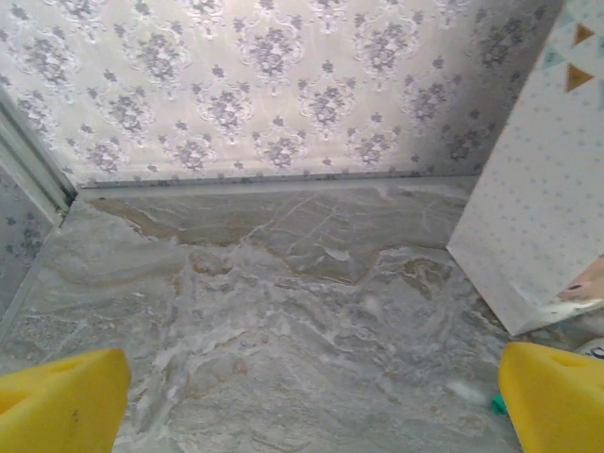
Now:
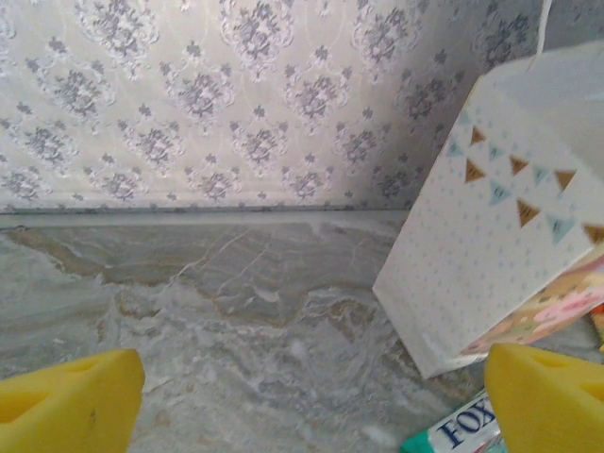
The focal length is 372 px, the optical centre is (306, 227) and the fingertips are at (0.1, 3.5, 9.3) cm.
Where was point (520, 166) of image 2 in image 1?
out of view
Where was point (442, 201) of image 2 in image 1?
[535, 123]
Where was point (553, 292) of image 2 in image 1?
out of view
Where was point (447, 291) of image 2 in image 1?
[542, 224]
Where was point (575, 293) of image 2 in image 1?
out of view
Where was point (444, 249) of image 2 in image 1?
[538, 177]
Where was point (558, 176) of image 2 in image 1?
out of view
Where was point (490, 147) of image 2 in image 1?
[598, 42]
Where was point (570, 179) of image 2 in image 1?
out of view
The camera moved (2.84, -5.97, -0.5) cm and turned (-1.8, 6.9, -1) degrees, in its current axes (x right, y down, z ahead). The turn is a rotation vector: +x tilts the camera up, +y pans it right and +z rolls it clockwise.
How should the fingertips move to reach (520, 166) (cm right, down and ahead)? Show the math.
In image 1: out of view, so can't triangulate
Depth ≈ 21.3 cm
Right of the camera = (x − centre x) × depth ÷ focal length = (520 − 306) × 21.3 ÷ 372 = 12.3 cm
Down from the camera = (y − centre y) × depth ÷ focal length = (166 − 227) × 21.3 ÷ 372 = -3.5 cm
Offset = (right, down, depth) − fingertips = (12.3, -3.5, 21.3) − (0.1, 3.5, 9.3) = (12.2, -7.0, 12.0) cm
If I closed now, would that point be between the fingertips? no
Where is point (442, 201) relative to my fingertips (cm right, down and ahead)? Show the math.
In image 1: (535, 123)
Lens distortion: small
Corrected for the turn = (535, 123) rotated by (1.8, -6.9, 1) degrees = (481, 121)
Parallax in y = 121 − 201 = -80 px
Pixels from centre = 121 − 227 = -106 px
Depth = (focal length × move down − pixels from centre × move ahead) ÷ parallax = (372 × (-5.97) − (-106) × (-0.5)) ÷ (-80) = (-2220.84 − 53) ÷ (-80) = -2273.84 ÷ (-80) = 28.4 cm
Right of the camera = (x − centre x) × depth ÷ focal length = (442 − 306) × 28.4 ÷ 372 = 10.4 cm
Down from the camera = (y − centre y) × depth ÷ focal length = (201 − 227) × 28.4 ÷ 372 = -2.0 cm
Offset = (right, down, depth) − fingertips = (10.4, -2.0, 28.4) − (0.1, 3.5, 9.3) = (10.3, -5.5, 19.1) cm
If I closed now, would that point be between the fingertips? no
